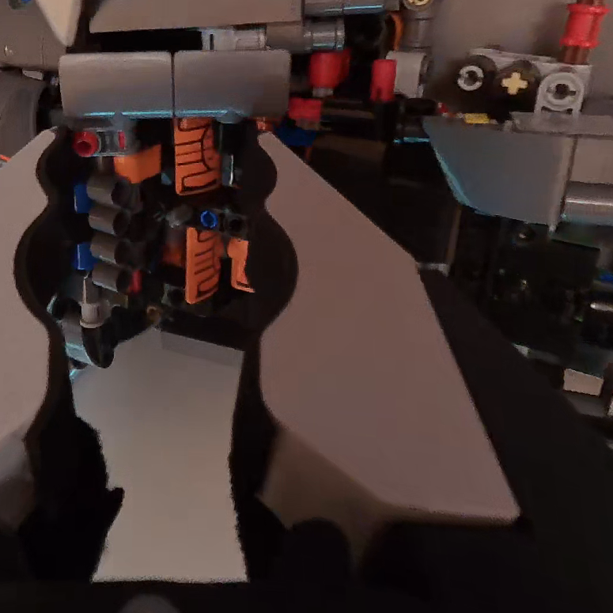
**I want to know how far the point at (x=527, y=96) is from the camera. Measure in mm. Return JSON.**
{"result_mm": 137}

**Depth estimate for the point at (x=366, y=516), please. Measure in mm. Return JSON.**
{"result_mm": 71}

**i need the depth for the point at (x=353, y=407)
Measure in mm. Return JSON.**
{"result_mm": 79}

**Give an estimate of the distance between the point at (x=527, y=96) and the point at (x=353, y=407). Measure in mm. Return JSON.**
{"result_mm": 89}

**What is the Euclidean distance between the point at (x=516, y=598) and the point at (x=357, y=85), in mm? Return JSON.**
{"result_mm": 114}

**Can you tell how far the point at (x=583, y=126) is from the camera, in mm? Return JSON.**
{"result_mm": 121}

